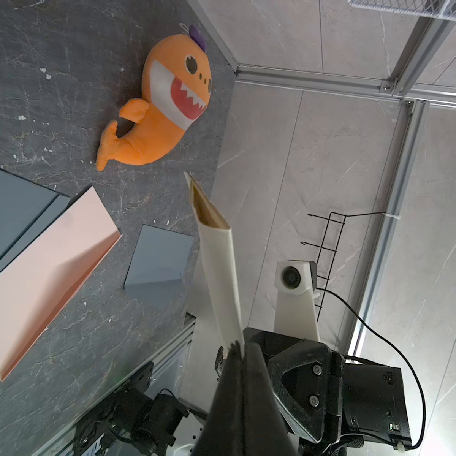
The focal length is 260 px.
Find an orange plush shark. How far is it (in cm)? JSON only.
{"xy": [155, 111], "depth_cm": 38.0}
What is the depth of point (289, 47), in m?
0.593
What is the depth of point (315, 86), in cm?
69.8
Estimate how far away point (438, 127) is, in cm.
62.6
